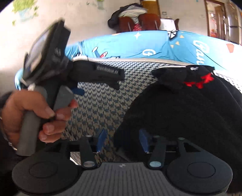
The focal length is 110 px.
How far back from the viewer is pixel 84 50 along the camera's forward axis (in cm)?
79.8

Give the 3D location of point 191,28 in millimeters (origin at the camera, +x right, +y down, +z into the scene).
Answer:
(2367, -2604, 2618)

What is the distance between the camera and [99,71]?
140 mm

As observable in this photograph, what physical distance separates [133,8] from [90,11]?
633mm

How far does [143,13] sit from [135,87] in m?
1.62

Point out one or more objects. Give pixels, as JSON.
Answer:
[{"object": "black garment", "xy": [181, 113]}]

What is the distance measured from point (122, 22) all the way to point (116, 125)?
71.09 inches

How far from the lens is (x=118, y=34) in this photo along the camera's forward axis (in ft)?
2.05

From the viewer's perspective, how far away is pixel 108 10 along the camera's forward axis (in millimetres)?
1442

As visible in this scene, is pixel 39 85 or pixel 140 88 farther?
pixel 140 88

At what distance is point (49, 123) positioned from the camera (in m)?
0.12

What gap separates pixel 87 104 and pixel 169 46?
48.1 centimetres

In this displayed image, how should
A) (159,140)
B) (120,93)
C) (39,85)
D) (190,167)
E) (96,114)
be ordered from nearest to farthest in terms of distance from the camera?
(190,167)
(159,140)
(39,85)
(96,114)
(120,93)

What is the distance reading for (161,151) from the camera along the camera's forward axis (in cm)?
6.8

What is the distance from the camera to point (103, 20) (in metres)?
1.43

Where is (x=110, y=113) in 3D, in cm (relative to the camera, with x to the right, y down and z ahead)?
(-3.3, 2.3, 31.9)

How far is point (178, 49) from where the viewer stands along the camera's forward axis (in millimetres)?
465

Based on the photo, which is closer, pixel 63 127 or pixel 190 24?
pixel 63 127
